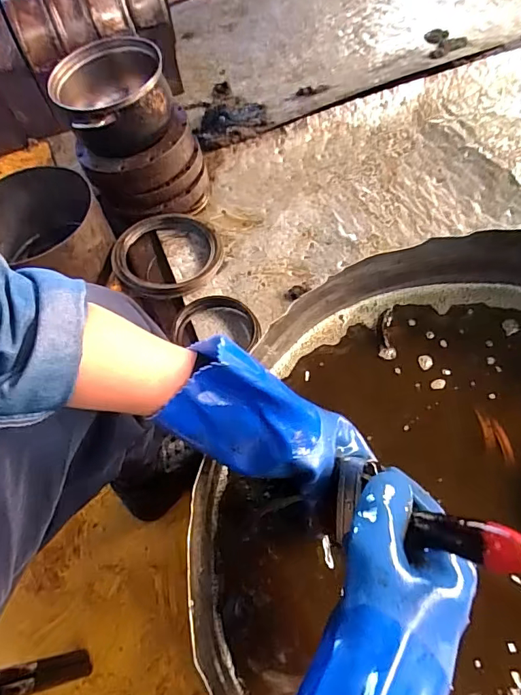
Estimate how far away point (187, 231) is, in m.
0.926
